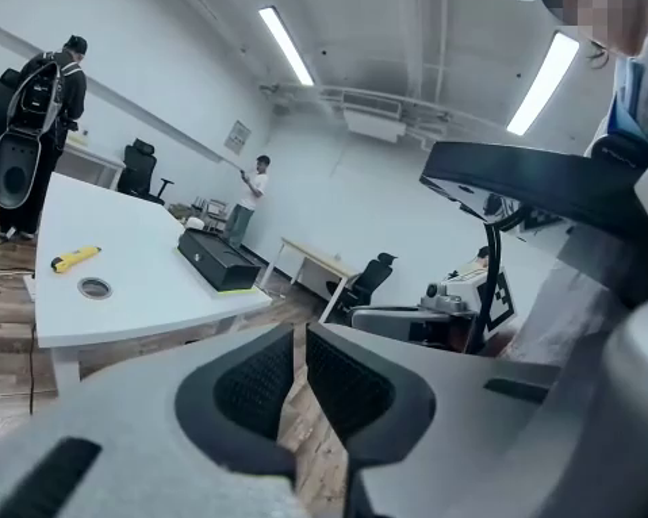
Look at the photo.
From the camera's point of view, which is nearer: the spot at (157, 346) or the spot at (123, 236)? the spot at (123, 236)
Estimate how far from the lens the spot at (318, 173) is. 3.41m
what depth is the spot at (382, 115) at 2.42m
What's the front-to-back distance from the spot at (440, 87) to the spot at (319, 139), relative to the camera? 1.52m
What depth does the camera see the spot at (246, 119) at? 3.09m
